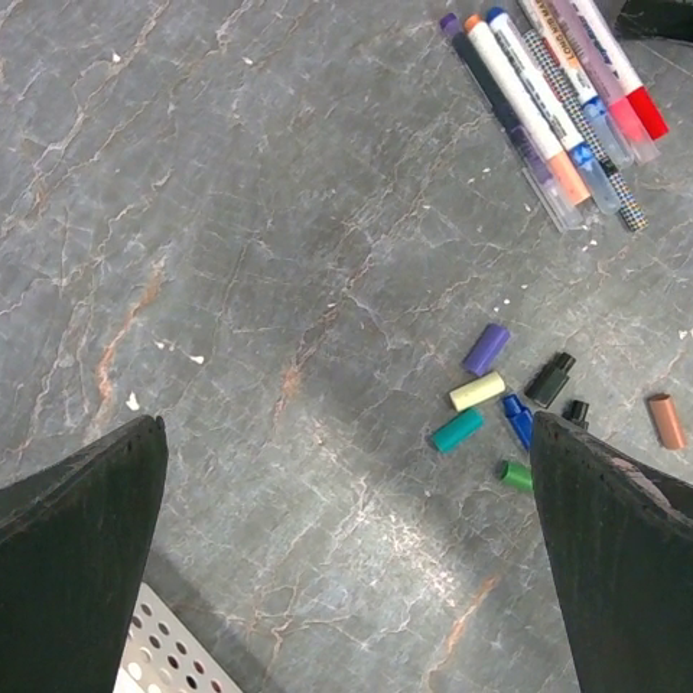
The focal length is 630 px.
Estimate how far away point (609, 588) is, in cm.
10.2
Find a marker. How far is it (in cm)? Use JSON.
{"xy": [481, 36], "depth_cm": 35.1}
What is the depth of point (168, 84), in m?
0.368
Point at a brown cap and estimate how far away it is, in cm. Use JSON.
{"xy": [664, 415], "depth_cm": 35.5}
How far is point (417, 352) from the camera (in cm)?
36.7
